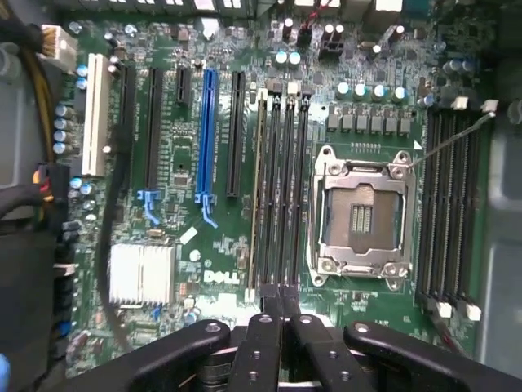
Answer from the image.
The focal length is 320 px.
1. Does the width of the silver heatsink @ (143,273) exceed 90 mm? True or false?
false
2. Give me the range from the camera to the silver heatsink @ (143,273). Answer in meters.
Close to 0.232 m.
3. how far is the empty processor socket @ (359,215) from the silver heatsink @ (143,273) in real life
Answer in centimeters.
roughly 16.3 cm
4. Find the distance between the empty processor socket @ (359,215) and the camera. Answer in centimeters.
Looks like 23.6 cm.
